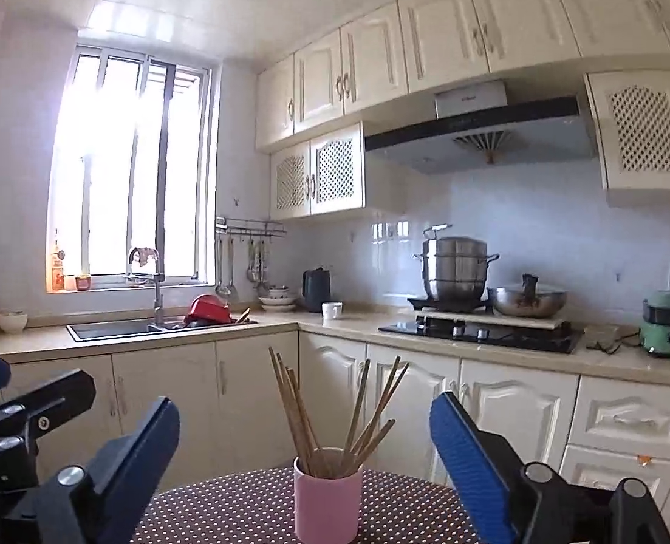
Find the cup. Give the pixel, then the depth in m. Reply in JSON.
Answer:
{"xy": [327, 509], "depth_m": 0.361}

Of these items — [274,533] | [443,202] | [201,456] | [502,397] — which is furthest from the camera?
[443,202]

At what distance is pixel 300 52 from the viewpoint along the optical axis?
203.3 cm

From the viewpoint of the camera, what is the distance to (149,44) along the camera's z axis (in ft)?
5.646

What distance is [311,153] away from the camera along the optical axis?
2077 mm

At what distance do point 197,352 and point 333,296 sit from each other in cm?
112.2

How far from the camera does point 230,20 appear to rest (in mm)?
1699

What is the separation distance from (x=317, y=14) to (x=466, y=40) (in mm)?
871

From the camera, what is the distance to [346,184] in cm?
189.2

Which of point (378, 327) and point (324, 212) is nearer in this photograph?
point (378, 327)

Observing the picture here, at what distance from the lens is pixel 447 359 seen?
1.189 metres

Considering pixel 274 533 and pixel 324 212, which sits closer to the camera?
pixel 274 533

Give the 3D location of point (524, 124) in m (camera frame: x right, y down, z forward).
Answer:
(0.687, -0.539, 1.161)

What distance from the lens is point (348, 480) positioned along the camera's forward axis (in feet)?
1.215

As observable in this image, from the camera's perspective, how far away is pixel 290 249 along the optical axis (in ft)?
8.066

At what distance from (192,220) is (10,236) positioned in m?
1.057

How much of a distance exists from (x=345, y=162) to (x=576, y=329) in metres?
1.353

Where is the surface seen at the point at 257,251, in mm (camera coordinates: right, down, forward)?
(-474, -132, 2276)
